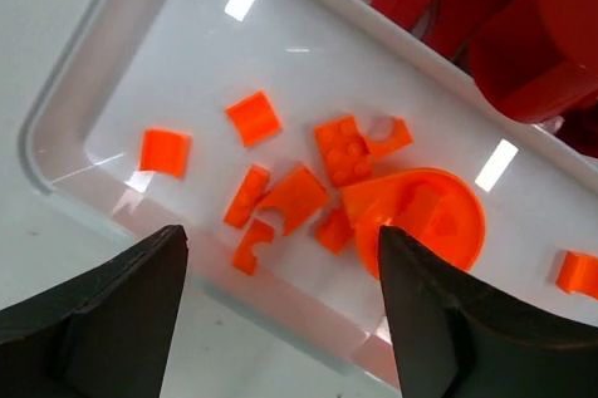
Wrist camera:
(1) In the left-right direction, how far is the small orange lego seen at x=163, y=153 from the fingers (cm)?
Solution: 4.4 cm to the left, roughly.
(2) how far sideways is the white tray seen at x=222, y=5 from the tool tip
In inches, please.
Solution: Close to 0.8 in to the left.
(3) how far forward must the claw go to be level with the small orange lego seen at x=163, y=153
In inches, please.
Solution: I'd say 1.7 in.
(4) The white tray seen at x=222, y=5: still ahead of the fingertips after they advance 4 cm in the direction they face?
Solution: yes
